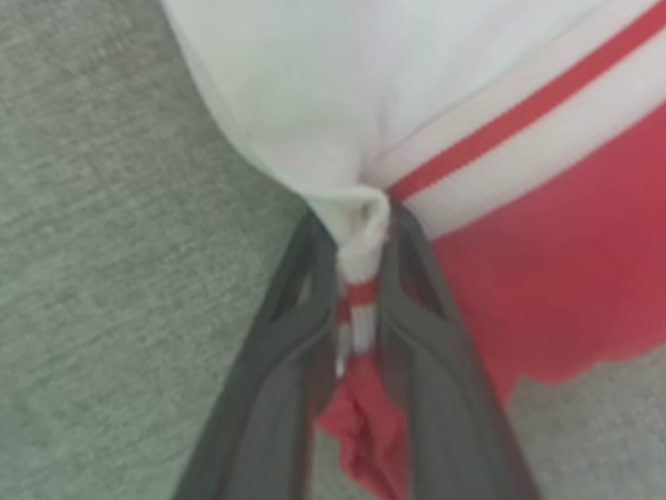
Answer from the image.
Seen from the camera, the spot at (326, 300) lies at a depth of 82 millimetres.
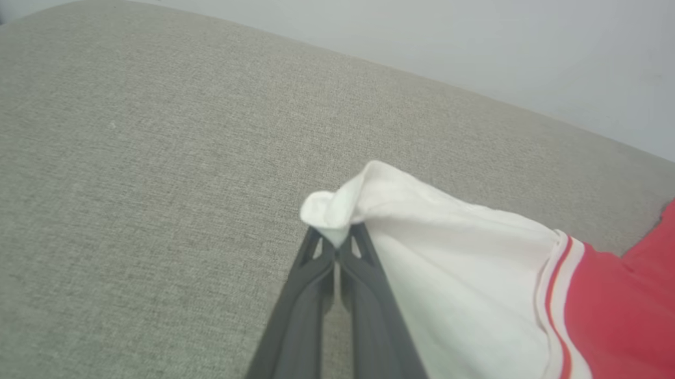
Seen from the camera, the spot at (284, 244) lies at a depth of 177 millimetres.
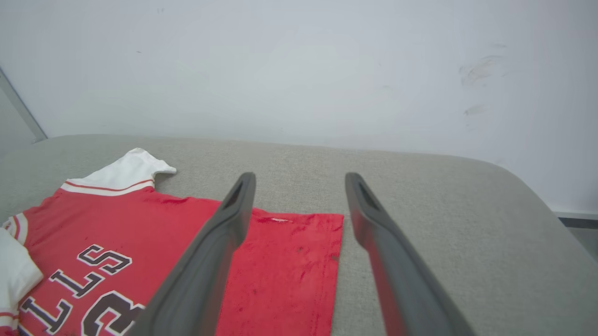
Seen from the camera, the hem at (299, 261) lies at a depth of 239 millimetres.
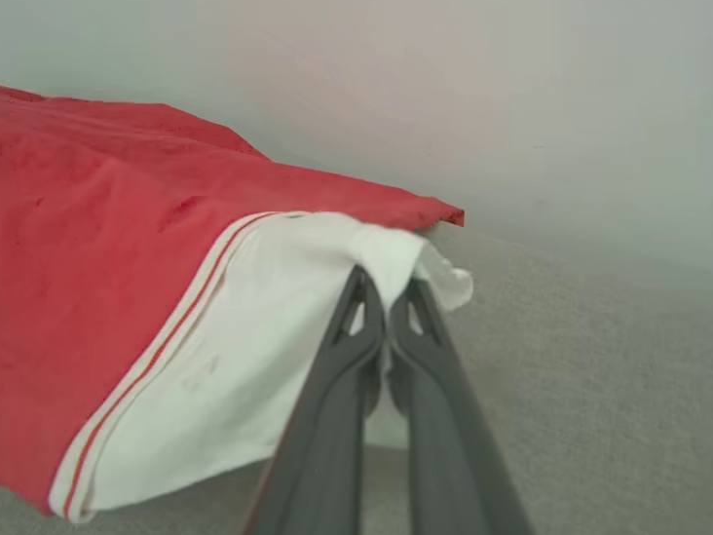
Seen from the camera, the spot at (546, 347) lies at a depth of 278 millimetres.
